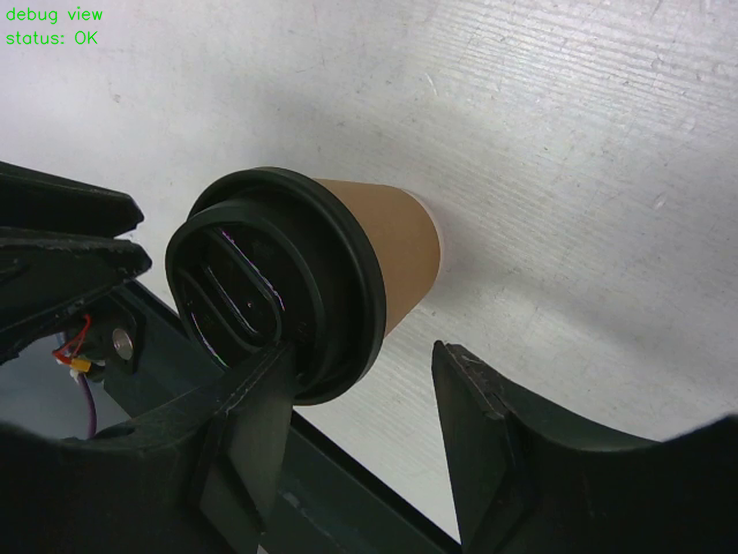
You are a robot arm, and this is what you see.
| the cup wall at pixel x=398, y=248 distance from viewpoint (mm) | 172 |
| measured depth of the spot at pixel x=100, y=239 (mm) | 146 |
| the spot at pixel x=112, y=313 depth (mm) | 405 |
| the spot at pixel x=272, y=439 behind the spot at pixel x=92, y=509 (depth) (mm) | 70 |
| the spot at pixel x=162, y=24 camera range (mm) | 301 |
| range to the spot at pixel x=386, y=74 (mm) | 224 |
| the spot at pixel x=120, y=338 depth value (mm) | 408 |
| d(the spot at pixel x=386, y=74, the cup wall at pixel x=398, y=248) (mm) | 104 |
